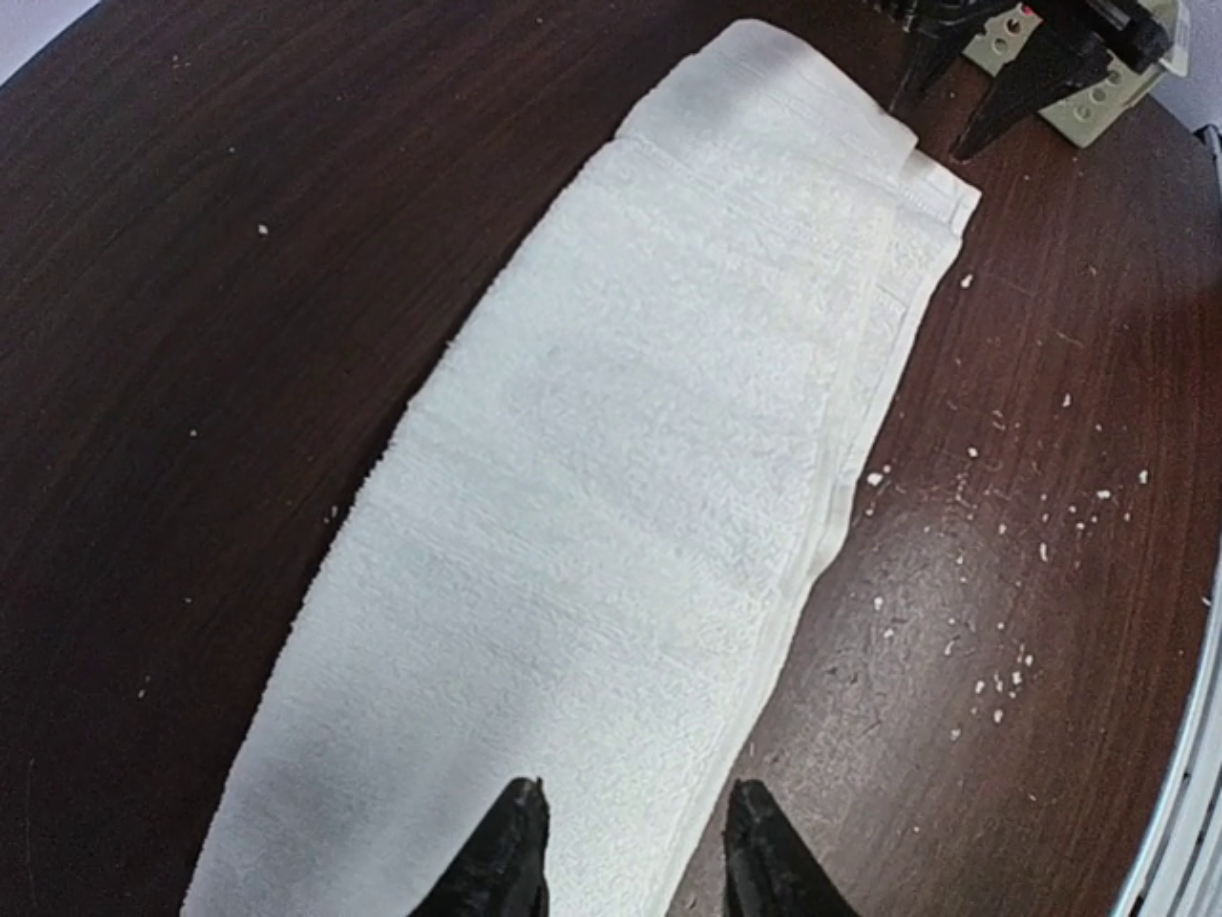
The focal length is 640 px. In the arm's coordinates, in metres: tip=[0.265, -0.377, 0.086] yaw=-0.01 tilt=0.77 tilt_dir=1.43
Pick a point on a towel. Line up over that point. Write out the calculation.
Towel: at (596, 524)
Where the gripper would land: (599, 763)
Gap right in the picture ≈ -0.002 m
Gap up in the picture ≈ 0.067 m
Picture right, in the arm's axes = (cos(yaw), sin(yaw)) = (cos(-0.01), sin(-0.01)) = (1.000, -0.010)
Picture up, in the arm's axes = (-sin(yaw), cos(yaw)) = (0.010, 1.000)
Move = gap right × picture right + gap up × picture up = -0.002 × (1.000, -0.010) + 0.067 × (0.010, 1.000) = (-0.001, 0.067) m
Target = tip + move = (0.265, -0.377) + (-0.001, 0.067) = (0.264, -0.310) m
Length of the move = √((-0.001)² + 0.067²) = 0.067 m
Lined up already (within 0.02 m)? 0.067 ≥ 0.02, so no
